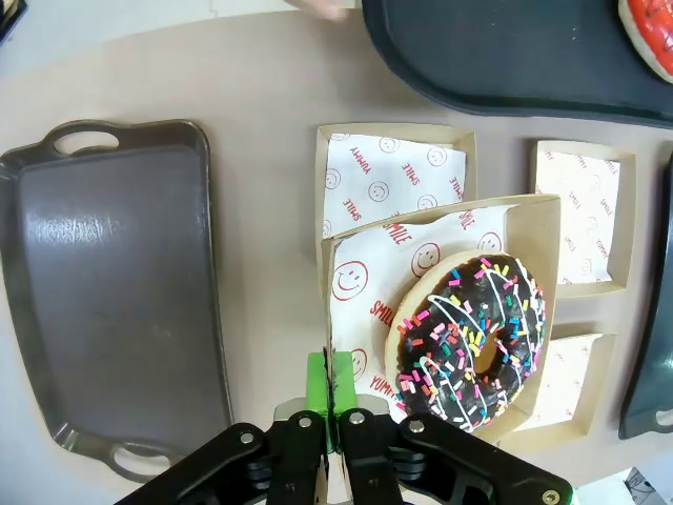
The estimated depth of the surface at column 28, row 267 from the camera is 34.4 cm.
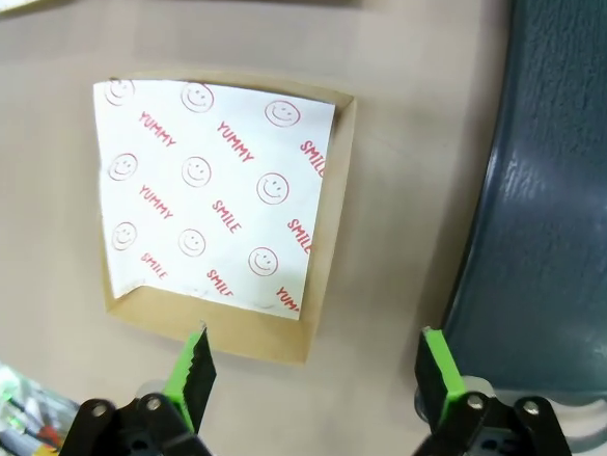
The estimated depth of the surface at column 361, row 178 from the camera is 19.9 cm.
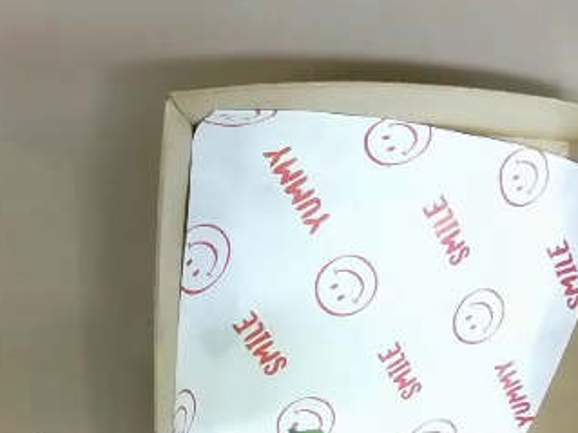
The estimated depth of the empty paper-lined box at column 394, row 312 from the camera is 18.4 cm.
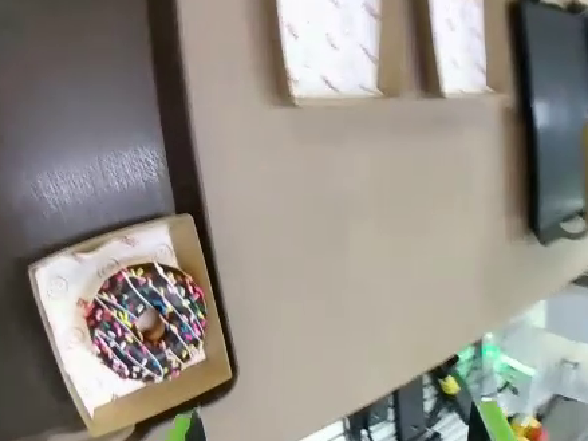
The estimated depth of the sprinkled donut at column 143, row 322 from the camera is 34.5 cm.
